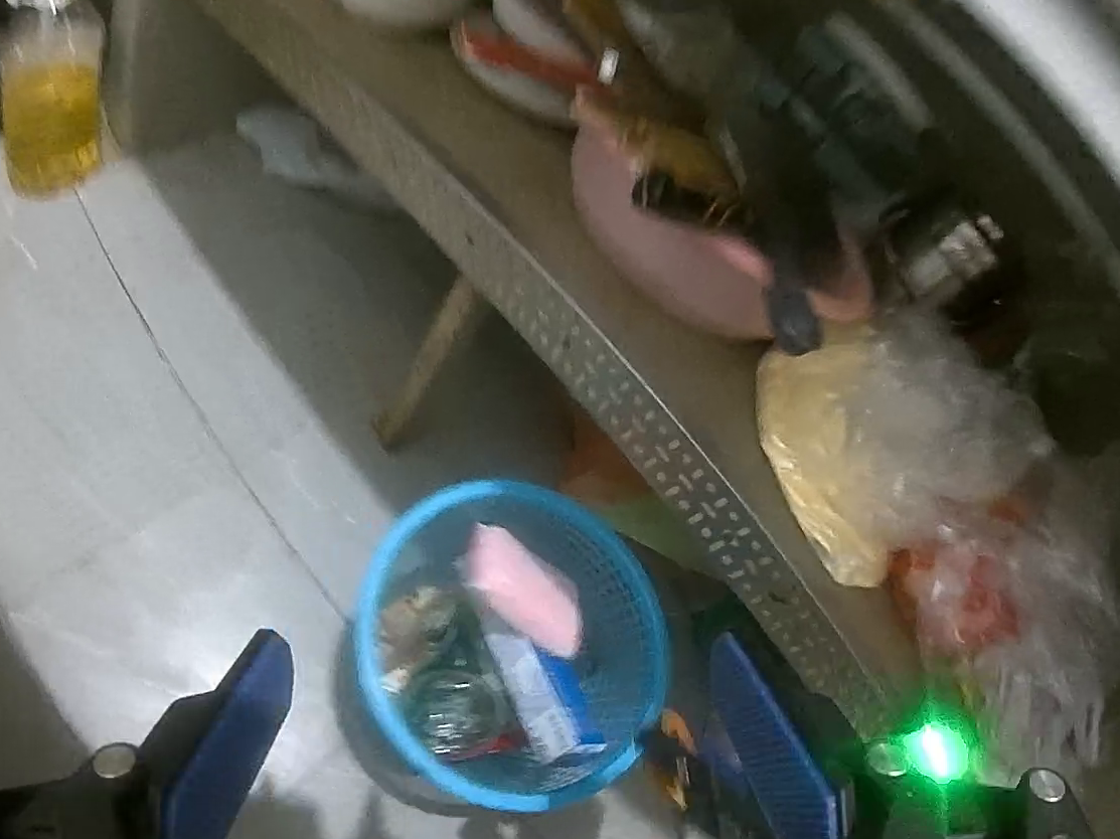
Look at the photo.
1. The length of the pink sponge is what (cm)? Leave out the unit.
11.7
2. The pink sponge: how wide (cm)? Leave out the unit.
5.6
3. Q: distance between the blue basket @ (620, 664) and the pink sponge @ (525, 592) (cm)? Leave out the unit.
11.5
